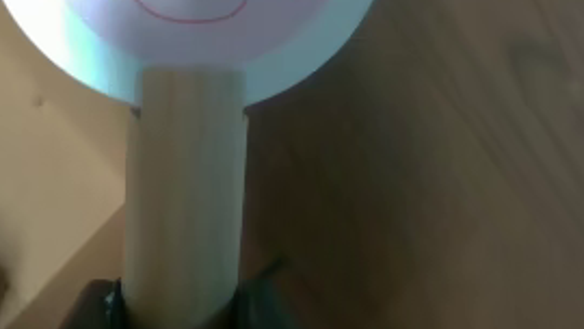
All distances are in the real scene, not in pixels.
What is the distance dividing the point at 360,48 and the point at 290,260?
0.124m

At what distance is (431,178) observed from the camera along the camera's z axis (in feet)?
1.386

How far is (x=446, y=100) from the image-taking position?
0.432 meters

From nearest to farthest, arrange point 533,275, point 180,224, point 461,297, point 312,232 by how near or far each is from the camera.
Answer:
point 180,224 < point 312,232 < point 461,297 < point 533,275

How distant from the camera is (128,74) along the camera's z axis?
86mm

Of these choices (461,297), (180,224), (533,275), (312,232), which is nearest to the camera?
(180,224)

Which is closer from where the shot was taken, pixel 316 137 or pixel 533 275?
pixel 316 137

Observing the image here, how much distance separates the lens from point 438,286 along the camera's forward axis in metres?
0.420

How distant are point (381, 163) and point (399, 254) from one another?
0.164ft

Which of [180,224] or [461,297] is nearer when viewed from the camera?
[180,224]

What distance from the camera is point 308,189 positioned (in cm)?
37.8

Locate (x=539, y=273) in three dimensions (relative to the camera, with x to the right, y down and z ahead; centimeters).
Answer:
(14.5, 6.3, 46.3)

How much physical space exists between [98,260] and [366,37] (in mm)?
196

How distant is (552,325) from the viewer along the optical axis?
0.467 m

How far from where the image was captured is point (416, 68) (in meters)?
0.422

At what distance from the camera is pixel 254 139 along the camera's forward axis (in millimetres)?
362

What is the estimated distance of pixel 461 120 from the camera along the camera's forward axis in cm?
43.8

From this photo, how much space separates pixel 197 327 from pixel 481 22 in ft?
1.326

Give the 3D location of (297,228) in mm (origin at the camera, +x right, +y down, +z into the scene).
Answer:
(1, 32, 373)

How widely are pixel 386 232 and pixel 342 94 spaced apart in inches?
3.10

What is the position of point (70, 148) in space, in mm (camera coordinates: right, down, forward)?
(-100, -7, 307)

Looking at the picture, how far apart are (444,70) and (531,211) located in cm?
10.3
